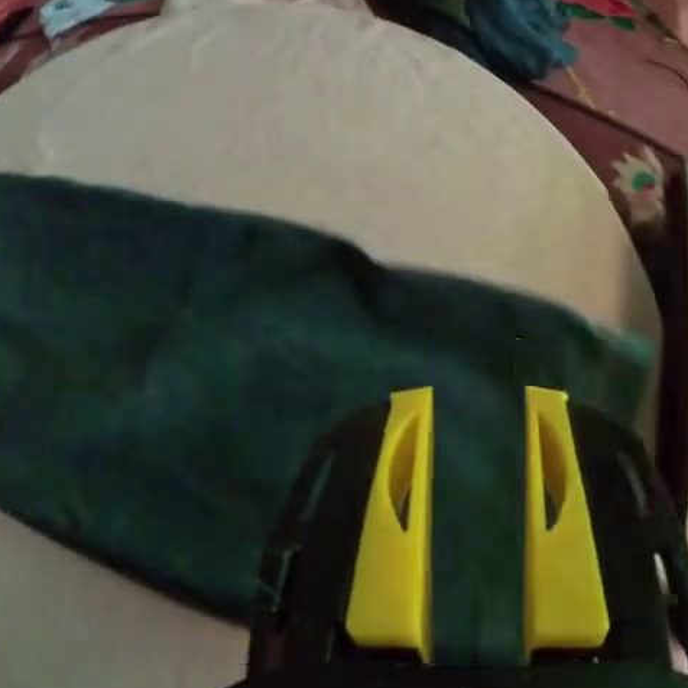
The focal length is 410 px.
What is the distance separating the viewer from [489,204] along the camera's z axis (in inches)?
13.77

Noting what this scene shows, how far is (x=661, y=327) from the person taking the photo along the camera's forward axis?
11.80 inches

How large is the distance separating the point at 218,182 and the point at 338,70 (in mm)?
204

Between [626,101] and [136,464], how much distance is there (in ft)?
2.75

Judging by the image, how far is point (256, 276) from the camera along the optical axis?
30.0 centimetres

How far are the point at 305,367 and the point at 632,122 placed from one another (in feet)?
2.17

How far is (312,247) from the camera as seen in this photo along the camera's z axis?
1.012ft

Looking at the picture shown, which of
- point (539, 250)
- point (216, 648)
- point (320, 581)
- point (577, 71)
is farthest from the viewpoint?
point (577, 71)

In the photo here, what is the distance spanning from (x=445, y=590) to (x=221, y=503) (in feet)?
0.49

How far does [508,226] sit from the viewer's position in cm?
34.0

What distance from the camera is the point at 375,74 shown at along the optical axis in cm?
42.3

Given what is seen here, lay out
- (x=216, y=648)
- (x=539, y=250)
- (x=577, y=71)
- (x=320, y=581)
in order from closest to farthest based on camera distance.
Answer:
(x=320, y=581) → (x=216, y=648) → (x=539, y=250) → (x=577, y=71)

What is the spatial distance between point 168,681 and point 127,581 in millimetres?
71

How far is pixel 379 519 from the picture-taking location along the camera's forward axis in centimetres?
7.6

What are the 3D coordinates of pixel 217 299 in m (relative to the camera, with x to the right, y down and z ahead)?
(-0.092, -0.032, 0.296)

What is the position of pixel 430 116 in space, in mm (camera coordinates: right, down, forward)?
(76, -244, 395)

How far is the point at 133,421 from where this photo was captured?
26.8cm

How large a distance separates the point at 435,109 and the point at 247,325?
0.31 meters

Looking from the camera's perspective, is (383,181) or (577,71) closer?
(383,181)

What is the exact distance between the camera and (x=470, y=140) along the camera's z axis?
0.38m

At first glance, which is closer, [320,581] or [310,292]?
[320,581]

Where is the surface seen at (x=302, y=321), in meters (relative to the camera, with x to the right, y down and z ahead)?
(-0.029, -0.015, 0.284)

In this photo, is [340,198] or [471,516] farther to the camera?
[340,198]
